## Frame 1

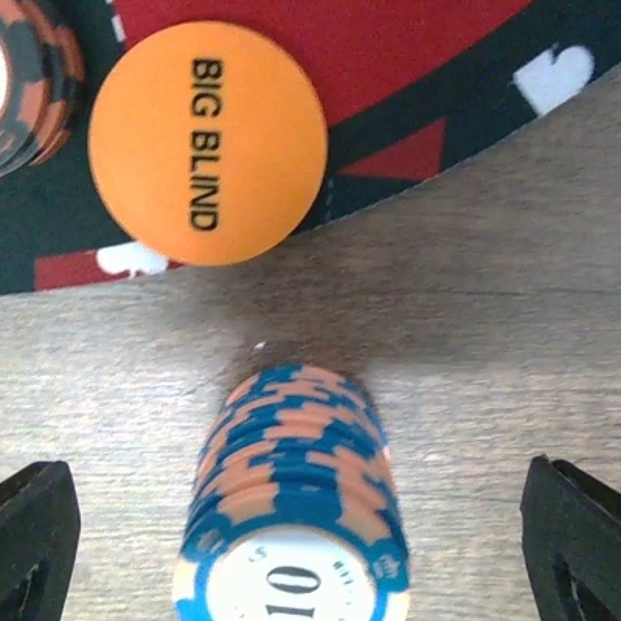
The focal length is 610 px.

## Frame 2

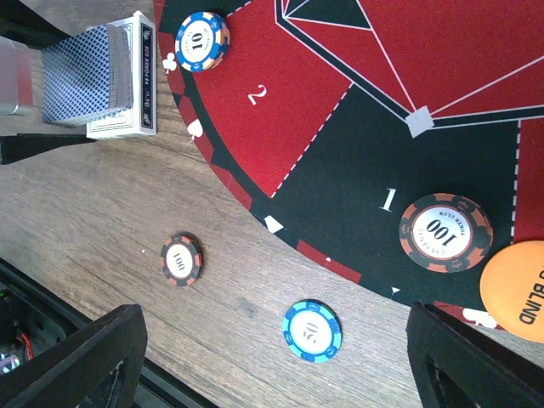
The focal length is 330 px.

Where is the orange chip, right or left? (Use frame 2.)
Right

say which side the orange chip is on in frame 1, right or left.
Left

